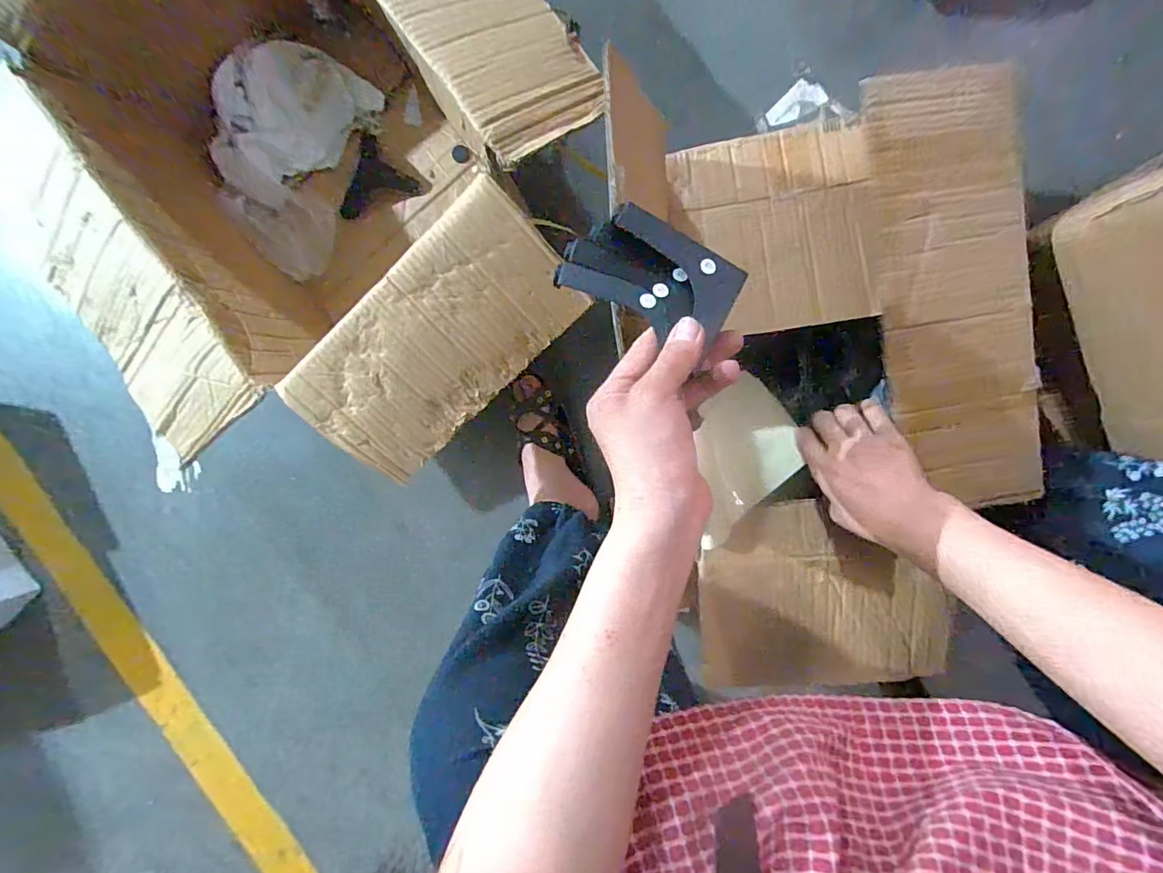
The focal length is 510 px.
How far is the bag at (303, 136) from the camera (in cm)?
75.7
